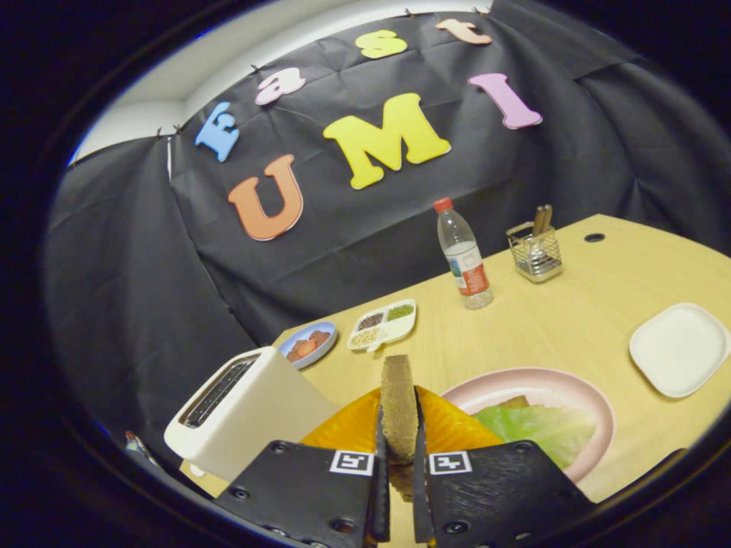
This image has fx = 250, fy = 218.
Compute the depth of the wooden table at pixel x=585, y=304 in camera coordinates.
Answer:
25.9 centimetres
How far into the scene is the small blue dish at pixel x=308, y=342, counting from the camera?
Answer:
58.9 centimetres
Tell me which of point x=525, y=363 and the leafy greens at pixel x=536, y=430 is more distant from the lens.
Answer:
point x=525, y=363
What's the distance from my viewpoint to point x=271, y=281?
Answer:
92.2 centimetres
